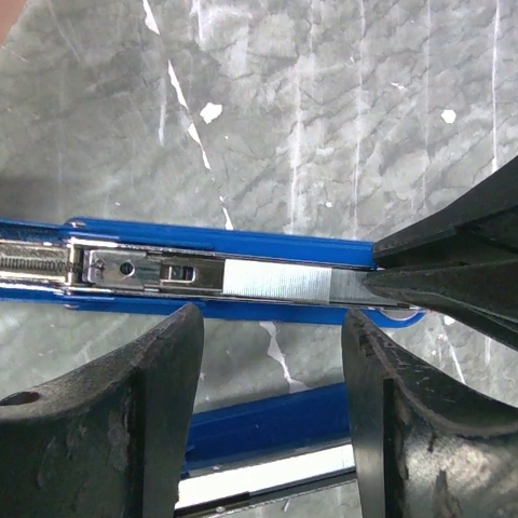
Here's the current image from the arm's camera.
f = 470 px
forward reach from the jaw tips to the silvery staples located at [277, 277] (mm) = 16
